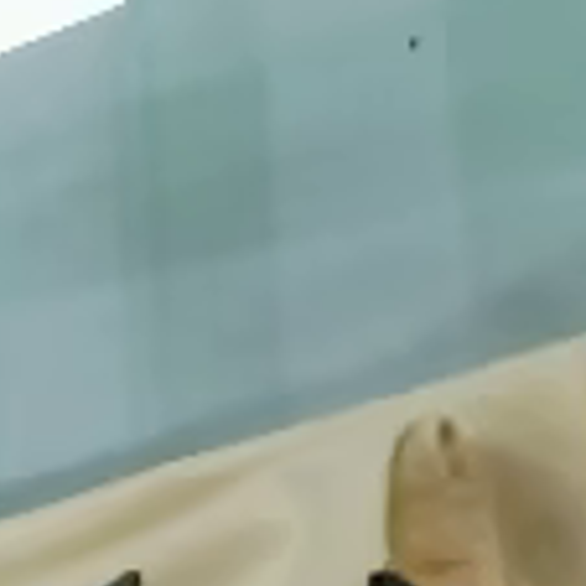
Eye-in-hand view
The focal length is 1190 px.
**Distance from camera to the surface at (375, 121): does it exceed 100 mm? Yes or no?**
Yes

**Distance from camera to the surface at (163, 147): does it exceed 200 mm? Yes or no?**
Yes

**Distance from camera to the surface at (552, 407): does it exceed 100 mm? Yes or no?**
Yes

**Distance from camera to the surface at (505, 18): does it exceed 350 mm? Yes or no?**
No

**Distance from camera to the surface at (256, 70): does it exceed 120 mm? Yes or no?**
Yes

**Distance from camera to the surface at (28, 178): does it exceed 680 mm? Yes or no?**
No

